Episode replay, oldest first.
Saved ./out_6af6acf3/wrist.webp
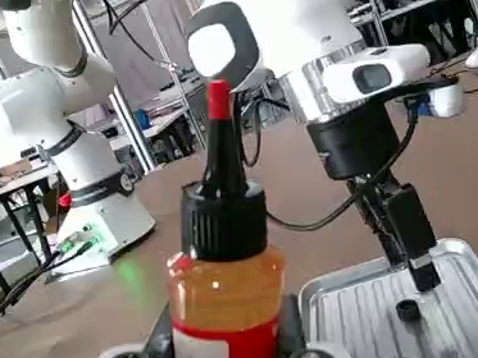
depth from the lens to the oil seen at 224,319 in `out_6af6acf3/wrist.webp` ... 0.117 metres
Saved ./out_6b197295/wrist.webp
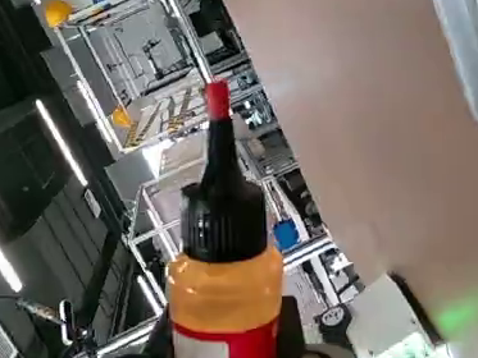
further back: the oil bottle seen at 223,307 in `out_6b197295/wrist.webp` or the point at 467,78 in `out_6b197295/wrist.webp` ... the point at 467,78 in `out_6b197295/wrist.webp`
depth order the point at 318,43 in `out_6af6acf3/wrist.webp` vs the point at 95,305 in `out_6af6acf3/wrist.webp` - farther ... the point at 95,305 in `out_6af6acf3/wrist.webp`
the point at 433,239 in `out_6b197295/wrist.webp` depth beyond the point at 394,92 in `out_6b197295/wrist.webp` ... 0.093 metres
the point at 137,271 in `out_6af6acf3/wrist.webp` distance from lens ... 0.894 metres
